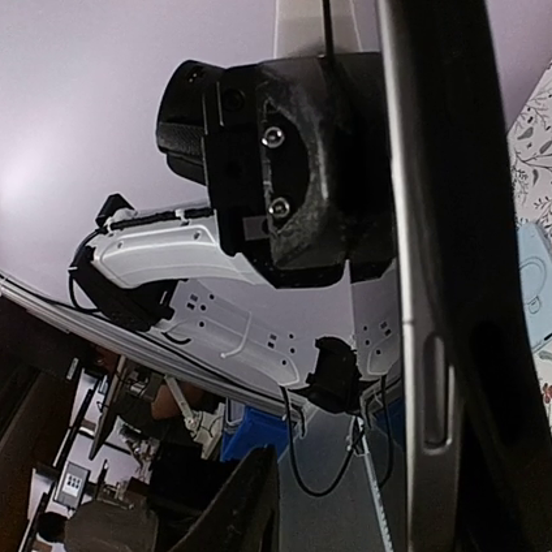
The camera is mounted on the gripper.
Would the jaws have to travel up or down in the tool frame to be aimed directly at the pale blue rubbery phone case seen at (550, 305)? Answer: Down.
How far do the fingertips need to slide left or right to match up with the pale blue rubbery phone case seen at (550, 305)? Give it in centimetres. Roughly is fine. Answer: 21 cm to the right.
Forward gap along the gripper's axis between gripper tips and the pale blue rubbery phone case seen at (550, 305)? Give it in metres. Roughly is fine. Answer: Approximately 0.28 m.
